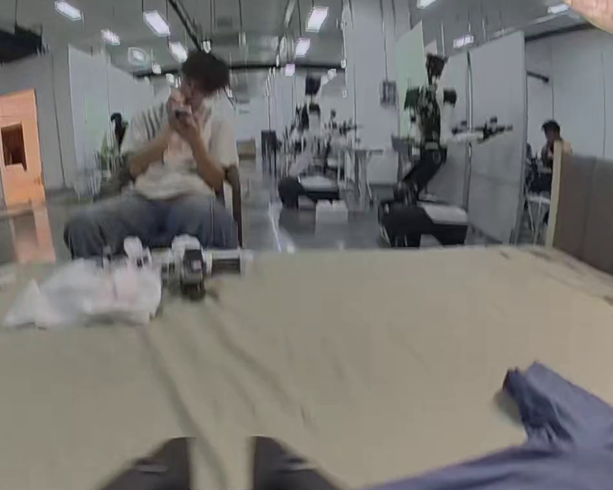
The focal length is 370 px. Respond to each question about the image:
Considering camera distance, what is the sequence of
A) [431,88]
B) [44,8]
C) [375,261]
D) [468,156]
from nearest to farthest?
[375,261] → [431,88] → [468,156] → [44,8]

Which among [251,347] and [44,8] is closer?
[251,347]

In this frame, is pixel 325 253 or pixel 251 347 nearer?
pixel 251 347

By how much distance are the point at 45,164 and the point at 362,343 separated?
24.696ft

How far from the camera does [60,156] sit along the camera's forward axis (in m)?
5.916

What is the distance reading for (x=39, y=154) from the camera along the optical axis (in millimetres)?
5768

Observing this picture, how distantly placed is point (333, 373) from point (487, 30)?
9067 mm

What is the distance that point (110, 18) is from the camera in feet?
19.599

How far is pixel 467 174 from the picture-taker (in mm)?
3607

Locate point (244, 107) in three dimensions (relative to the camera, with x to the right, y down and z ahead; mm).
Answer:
(-1198, -2935, 7446)

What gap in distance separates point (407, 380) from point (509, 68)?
312.7 centimetres

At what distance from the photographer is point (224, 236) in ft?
3.693

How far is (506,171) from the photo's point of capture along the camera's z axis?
2.886 metres

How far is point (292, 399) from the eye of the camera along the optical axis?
446 millimetres

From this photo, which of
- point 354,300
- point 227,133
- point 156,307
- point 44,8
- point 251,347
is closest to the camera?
point 251,347

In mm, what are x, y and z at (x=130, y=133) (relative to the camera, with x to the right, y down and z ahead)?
(-756, -517, 1466)

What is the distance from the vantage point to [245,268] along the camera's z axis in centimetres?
91.4

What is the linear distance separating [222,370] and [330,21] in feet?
25.902

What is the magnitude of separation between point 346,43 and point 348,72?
1.775 feet

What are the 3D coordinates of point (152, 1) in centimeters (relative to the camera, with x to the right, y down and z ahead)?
(-271.9, -499.4, 591.8)

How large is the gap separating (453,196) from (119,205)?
3.586 m

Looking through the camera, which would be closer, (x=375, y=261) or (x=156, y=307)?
(x=156, y=307)

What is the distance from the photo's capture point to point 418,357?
55.8 centimetres
